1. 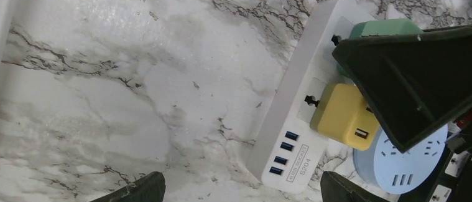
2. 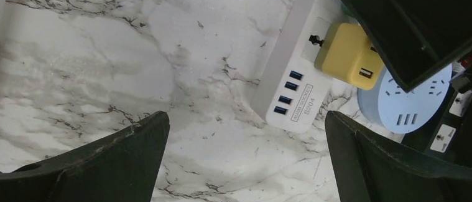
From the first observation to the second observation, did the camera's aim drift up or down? down
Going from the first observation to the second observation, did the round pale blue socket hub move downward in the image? no
